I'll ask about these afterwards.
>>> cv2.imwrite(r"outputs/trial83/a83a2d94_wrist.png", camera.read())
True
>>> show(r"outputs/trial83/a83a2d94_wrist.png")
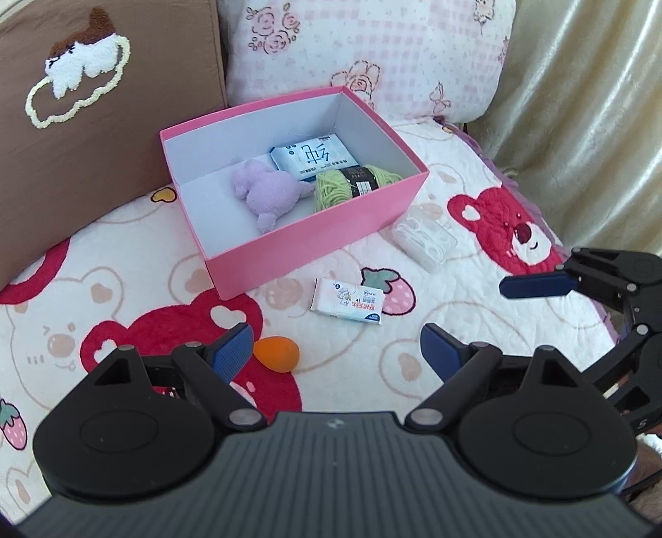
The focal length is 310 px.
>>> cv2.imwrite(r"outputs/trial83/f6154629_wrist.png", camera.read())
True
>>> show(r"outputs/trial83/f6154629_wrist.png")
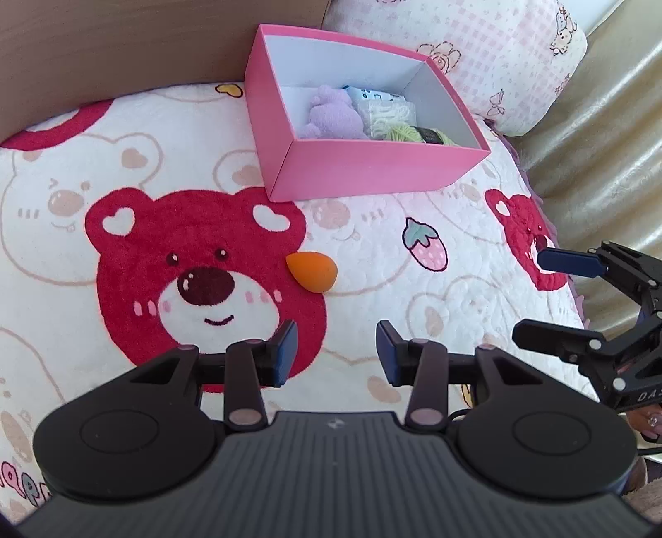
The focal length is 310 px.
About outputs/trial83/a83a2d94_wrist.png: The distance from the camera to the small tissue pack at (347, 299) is 0.371 meters.
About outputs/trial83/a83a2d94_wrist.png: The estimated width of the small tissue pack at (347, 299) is 0.044 meters.
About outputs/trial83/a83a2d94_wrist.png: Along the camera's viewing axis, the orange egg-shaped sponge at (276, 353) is 0.319 meters out.
